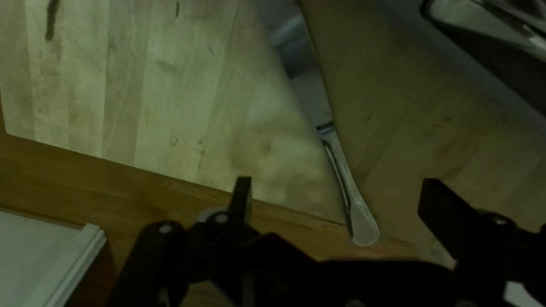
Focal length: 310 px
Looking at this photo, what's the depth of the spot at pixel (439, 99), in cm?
20.5 cm
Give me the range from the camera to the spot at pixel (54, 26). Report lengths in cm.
18.7 cm
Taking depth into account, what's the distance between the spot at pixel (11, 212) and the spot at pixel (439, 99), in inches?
74.2 in
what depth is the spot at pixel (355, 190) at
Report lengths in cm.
24.1 cm
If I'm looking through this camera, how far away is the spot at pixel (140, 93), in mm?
208 mm
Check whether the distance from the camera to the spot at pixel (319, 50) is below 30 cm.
yes
